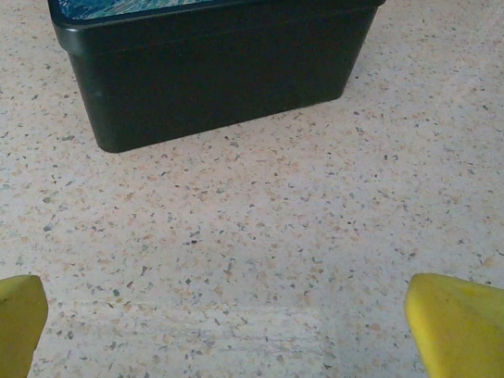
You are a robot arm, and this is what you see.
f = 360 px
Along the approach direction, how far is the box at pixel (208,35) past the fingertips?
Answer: The box at pixel (208,35) is 11.4 cm ahead.
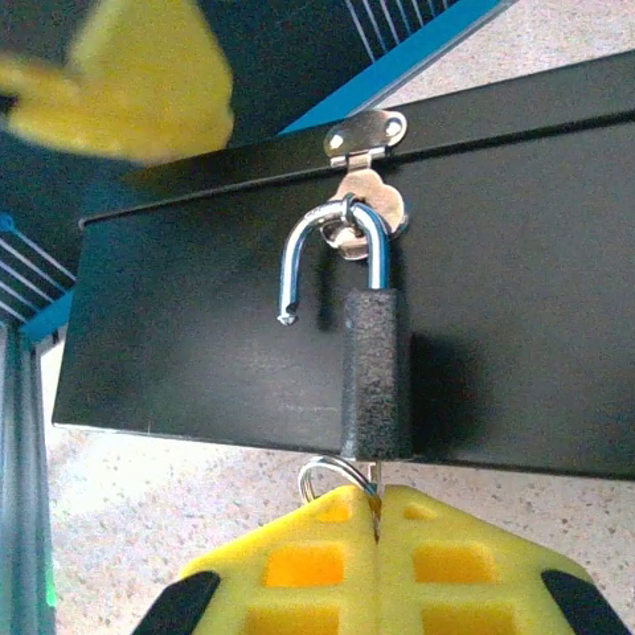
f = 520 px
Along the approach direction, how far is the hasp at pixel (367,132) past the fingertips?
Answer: The hasp at pixel (367,132) is 6.7 cm ahead.
